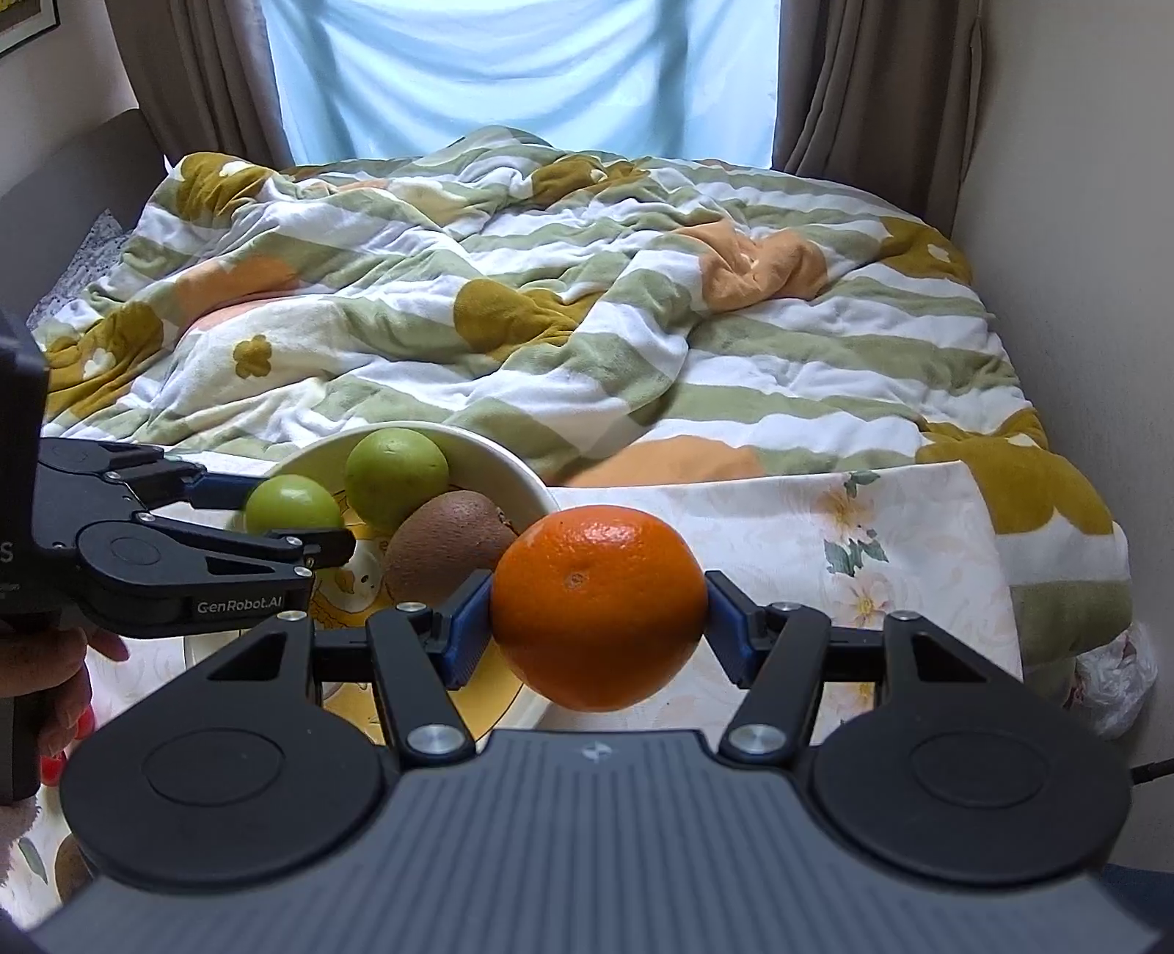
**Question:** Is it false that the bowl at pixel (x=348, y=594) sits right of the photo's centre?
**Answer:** yes

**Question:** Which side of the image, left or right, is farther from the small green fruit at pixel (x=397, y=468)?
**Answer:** right

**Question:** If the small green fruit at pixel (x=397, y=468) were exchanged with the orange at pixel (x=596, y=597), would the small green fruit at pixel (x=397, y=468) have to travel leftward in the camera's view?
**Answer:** no

